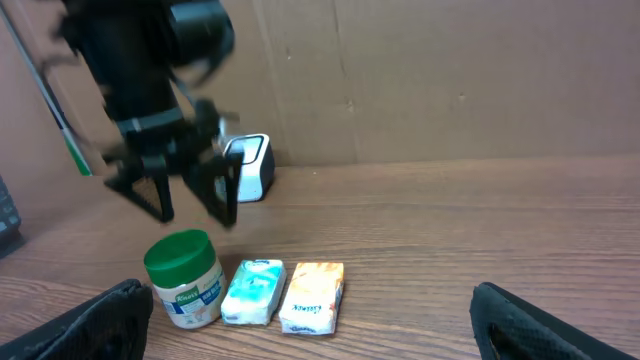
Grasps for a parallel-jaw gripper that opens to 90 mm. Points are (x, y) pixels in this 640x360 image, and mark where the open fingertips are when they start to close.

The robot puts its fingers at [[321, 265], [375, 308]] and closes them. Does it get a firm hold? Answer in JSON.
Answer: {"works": false, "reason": "slips"}

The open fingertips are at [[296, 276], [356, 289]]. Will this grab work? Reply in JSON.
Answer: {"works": true}

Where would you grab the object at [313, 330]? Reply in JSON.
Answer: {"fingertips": [[276, 329], [354, 288]]}

